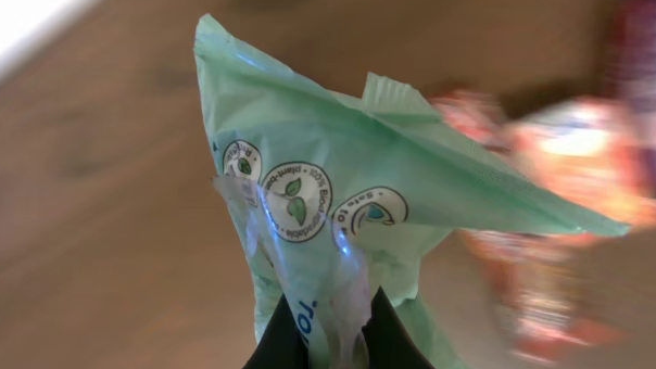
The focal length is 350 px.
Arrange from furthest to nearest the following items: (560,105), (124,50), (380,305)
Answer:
(124,50), (560,105), (380,305)

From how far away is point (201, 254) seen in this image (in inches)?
9.62

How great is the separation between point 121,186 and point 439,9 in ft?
0.819

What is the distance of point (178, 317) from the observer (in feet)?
0.808

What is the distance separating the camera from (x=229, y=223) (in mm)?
221

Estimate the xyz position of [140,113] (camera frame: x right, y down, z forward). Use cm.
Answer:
(-13.2, -5.0, 24.5)

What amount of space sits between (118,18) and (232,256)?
0.187 meters

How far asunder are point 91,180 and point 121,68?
0.271 feet

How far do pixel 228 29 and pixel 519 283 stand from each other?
25.8 cm

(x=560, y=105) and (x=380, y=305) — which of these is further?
(x=560, y=105)

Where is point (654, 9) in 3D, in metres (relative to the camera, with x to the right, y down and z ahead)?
(0.191, -0.103, 0.207)

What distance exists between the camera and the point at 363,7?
23.3 cm

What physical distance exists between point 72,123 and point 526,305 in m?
0.337

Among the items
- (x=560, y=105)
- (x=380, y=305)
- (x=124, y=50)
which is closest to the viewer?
(x=380, y=305)

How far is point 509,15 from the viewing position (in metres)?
0.227

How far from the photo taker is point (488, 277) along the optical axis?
231 millimetres

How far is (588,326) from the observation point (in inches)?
8.92

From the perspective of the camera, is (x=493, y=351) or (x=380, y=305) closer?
(x=380, y=305)

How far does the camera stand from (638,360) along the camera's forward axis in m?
0.225

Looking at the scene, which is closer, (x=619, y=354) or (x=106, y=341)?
(x=619, y=354)

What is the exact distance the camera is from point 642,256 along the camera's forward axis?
22.3cm

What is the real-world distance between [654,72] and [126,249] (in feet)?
1.151

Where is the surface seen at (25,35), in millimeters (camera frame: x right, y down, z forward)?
(-213, -105, 242)
